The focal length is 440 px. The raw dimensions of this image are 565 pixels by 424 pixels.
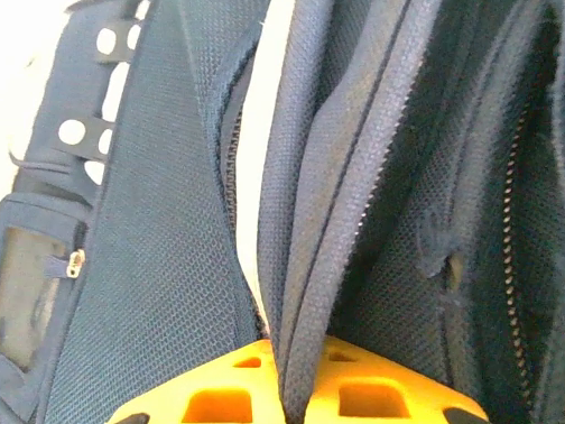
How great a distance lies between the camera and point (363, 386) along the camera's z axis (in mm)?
72

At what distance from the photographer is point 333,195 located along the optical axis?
2.69 inches

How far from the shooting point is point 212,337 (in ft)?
0.35

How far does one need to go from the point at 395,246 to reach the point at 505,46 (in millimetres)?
42

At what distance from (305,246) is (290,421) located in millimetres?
27

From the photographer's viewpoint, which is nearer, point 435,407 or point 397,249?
point 435,407

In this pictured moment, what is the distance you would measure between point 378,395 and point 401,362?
10mm

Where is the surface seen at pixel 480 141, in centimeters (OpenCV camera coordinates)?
(3.5, -1.3, 7.7)

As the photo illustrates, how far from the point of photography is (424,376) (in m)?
0.08

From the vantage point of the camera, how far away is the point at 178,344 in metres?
0.11

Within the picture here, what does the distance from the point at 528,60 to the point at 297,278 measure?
0.06m

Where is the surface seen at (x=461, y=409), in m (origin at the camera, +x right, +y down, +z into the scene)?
(0.026, 0.028, 0.063)

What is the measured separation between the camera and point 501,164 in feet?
0.25

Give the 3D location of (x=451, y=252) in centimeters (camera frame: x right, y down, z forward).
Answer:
(3.0, 0.7, 7.8)

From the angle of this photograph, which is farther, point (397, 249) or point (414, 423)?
point (397, 249)

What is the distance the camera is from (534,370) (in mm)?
78

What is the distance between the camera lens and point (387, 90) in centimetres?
6.5

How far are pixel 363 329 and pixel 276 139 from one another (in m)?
0.04

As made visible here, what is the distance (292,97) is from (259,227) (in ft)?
0.08

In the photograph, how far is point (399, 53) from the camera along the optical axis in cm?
6.4
